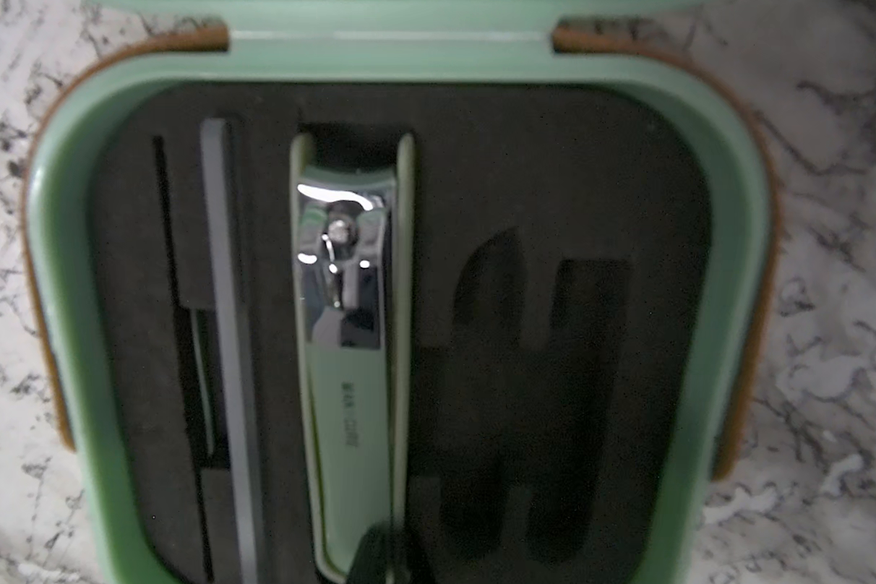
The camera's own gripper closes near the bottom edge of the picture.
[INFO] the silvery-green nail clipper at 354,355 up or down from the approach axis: Up.
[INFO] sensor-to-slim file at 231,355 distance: 8 centimeters.
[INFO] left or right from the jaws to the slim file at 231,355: Left.
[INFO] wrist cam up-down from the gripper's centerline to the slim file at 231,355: 4 centimeters up.
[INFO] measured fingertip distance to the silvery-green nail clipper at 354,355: 4 centimeters.
